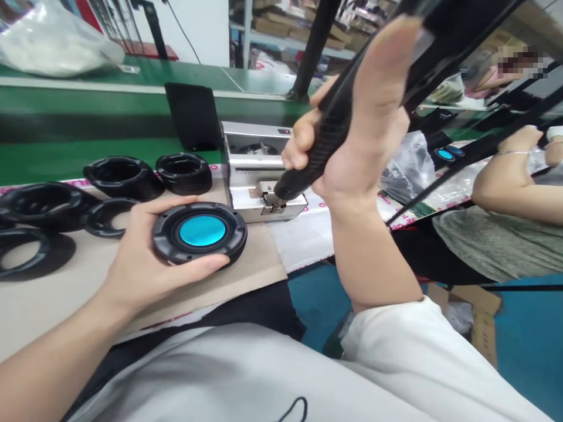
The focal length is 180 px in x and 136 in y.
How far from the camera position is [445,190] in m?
0.563

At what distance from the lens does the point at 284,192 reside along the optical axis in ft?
0.700

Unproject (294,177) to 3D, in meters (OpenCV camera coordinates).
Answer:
(0.015, -0.047, 0.191)

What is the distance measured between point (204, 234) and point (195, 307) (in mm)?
178

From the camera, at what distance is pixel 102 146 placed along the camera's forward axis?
64.2cm

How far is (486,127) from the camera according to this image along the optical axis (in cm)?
107.3

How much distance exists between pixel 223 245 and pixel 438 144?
679 mm

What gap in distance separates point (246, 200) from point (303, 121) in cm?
18.6

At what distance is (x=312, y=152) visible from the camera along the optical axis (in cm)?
14.9

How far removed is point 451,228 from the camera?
0.640 meters

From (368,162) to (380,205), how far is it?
41.7 cm

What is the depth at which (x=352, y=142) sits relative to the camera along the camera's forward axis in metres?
0.108

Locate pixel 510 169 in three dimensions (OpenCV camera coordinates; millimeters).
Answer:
(557, -135, 421)

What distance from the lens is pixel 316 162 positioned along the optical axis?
0.504 feet

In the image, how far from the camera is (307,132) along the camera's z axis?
132 millimetres

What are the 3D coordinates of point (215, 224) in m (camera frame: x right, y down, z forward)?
(-0.066, 0.017, 0.186)
